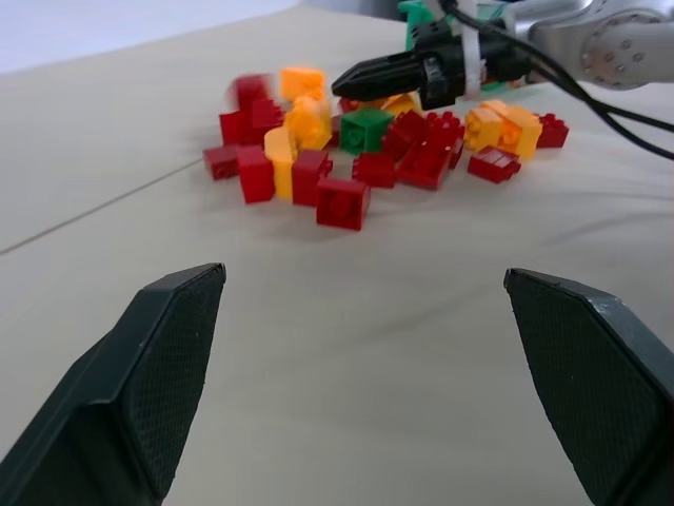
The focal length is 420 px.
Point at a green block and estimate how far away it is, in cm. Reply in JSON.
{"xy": [365, 129], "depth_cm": 33.8}
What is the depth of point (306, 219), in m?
0.283
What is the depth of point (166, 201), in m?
0.295
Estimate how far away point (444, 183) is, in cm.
32.4
